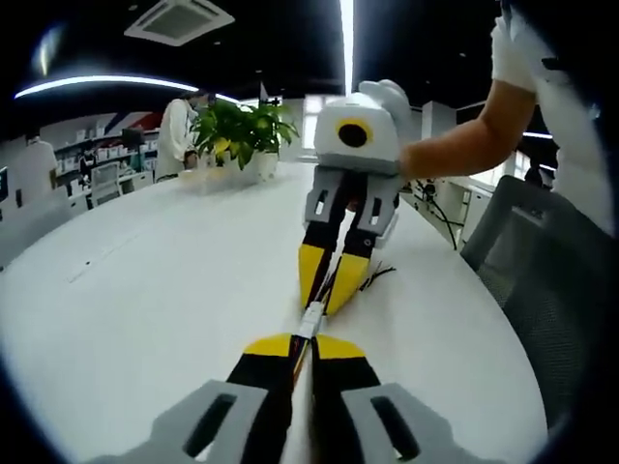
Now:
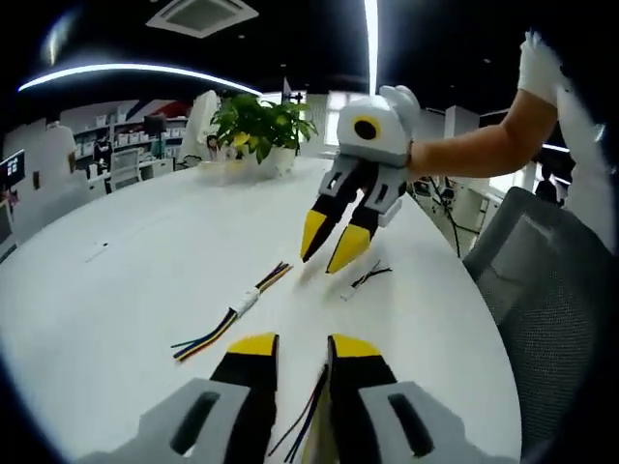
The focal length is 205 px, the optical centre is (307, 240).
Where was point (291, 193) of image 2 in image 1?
[277, 198]
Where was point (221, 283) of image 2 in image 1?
[215, 300]
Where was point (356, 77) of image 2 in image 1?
[331, 80]
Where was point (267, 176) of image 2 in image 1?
[250, 182]
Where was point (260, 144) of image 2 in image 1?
[241, 149]
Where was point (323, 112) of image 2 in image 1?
[301, 116]
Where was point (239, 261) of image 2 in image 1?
[231, 274]
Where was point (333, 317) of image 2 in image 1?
[344, 326]
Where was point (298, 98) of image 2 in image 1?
[275, 103]
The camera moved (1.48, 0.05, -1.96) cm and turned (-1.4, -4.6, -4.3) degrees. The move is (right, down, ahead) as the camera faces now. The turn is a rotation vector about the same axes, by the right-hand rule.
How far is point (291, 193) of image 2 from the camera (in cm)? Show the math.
Match in image 1: (277, 198)
Lens distortion: small
Corrected for the turn = (277, 198) rotated by (1.4, 4.6, 4.3) degrees = (297, 192)
Parallax in x = 297 - 291 = 6 px, too small to triangulate
Depth by eye ≈ 55.3 cm
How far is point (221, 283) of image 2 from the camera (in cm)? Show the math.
Match in image 1: (215, 300)
Lens distortion: too large to triangulate
Depth by eye ≈ 20.0 cm
